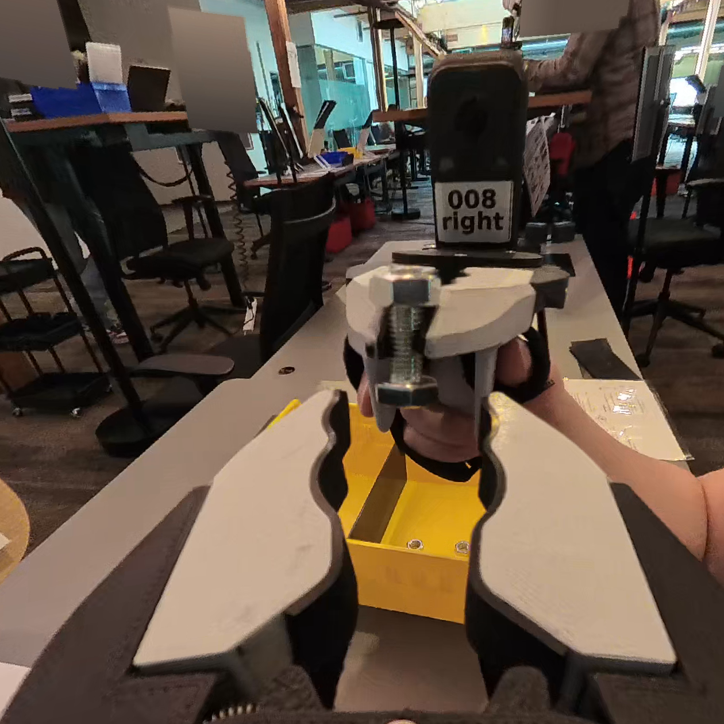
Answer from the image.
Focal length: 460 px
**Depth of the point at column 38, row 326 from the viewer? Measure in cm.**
Depth: 244.3 centimeters.

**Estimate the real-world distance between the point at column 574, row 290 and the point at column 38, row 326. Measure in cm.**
~241.2 centimeters

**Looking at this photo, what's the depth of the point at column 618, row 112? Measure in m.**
About 1.871 meters from the camera.

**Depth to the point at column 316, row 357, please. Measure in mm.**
Roughly 1037 millimeters.

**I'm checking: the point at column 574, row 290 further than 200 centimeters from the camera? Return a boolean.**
false

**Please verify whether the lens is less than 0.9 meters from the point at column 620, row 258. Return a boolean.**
false

